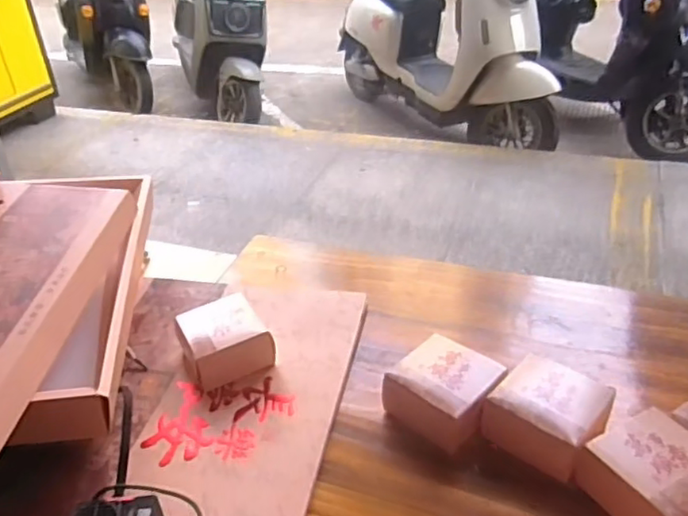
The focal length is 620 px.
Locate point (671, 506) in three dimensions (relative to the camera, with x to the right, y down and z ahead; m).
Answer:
(0.252, 0.192, 0.499)

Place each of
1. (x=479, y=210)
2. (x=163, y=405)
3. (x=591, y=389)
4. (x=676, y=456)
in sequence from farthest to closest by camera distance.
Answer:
1. (x=479, y=210)
2. (x=163, y=405)
3. (x=591, y=389)
4. (x=676, y=456)

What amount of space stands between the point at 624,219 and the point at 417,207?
81.4 cm

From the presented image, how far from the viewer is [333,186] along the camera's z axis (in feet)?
9.429

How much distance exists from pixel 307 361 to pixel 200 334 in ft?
0.415

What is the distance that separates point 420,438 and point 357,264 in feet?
1.075

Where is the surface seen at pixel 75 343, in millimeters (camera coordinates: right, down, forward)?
(-279, 89, 629)

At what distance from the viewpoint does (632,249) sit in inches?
90.73

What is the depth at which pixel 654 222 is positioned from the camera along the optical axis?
8.310ft

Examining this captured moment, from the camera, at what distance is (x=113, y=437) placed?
632mm

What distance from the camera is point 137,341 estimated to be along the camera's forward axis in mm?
769

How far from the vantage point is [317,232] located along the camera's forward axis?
8.380 ft

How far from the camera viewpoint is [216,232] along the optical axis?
102.96 inches

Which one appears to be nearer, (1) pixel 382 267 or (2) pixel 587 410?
(2) pixel 587 410

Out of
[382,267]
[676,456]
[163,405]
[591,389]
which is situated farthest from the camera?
[382,267]

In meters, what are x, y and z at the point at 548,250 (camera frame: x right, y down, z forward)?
(0.751, -0.028, 2.355)

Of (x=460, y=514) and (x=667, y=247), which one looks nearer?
(x=460, y=514)

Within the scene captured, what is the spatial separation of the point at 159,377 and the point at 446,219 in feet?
6.593

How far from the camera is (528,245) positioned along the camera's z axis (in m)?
2.389

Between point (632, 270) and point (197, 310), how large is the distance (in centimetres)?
184.8

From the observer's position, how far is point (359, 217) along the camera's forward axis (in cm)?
263.0

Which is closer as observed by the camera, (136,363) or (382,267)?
(136,363)

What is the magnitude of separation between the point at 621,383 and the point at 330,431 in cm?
30.8
